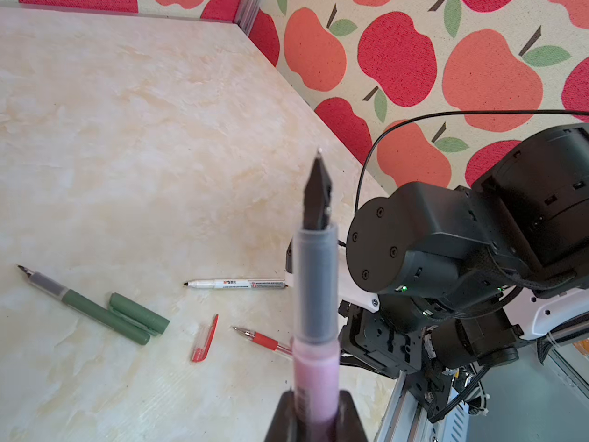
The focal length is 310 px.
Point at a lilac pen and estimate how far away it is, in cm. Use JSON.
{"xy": [315, 245], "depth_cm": 6.7}
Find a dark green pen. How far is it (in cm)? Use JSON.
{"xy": [38, 280], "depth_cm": 27.3}
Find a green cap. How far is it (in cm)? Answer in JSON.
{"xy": [138, 315], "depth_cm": 29.8}
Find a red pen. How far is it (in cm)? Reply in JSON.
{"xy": [250, 334], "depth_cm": 35.4}
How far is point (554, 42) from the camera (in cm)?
53.1
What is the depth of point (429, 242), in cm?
17.6
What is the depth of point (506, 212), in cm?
21.4
